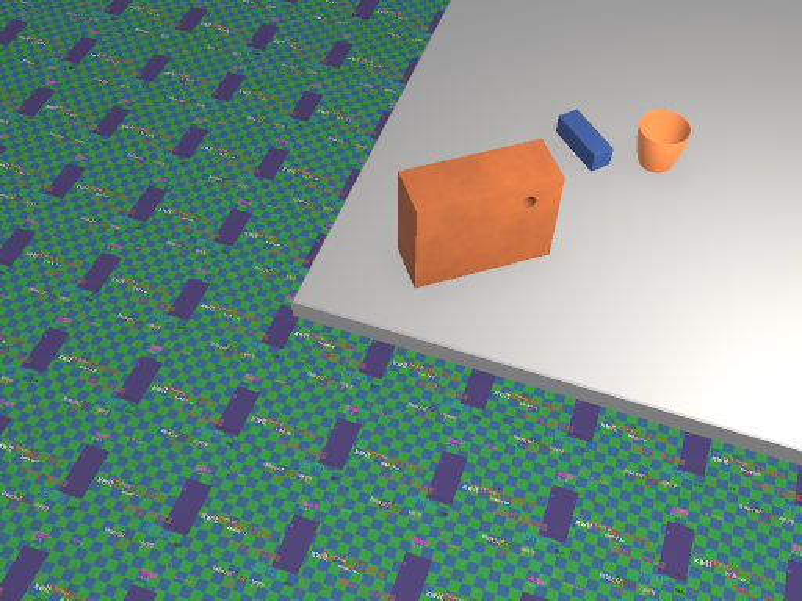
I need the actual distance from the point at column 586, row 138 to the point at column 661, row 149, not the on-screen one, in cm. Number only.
9.5

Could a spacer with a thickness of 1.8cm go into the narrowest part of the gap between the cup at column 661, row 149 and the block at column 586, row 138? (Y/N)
Y

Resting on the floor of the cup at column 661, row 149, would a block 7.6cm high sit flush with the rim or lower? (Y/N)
N

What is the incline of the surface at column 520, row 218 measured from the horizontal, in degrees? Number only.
90

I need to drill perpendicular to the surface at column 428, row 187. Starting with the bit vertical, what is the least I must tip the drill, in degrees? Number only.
0

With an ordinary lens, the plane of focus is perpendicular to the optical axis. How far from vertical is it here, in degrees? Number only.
53

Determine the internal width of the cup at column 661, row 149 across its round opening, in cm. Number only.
6.1

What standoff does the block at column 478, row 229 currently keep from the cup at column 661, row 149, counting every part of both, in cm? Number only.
16.3

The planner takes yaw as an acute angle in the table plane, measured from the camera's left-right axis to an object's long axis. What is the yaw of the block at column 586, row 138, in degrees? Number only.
63

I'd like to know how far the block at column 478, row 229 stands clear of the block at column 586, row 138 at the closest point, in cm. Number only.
11.3

